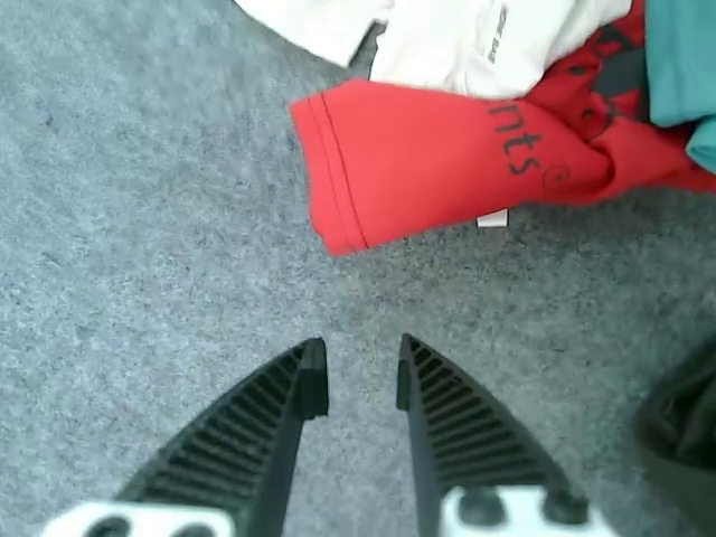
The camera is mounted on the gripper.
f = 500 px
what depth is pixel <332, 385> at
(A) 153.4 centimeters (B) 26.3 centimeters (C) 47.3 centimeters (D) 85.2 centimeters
B
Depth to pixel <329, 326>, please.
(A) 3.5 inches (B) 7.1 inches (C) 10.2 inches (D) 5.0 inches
C
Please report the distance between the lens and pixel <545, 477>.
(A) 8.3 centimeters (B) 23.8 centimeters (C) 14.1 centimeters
A
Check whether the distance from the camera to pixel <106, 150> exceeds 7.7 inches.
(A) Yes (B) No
A
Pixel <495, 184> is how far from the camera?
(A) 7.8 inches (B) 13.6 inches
A
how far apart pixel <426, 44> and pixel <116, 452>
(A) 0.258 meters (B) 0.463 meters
A
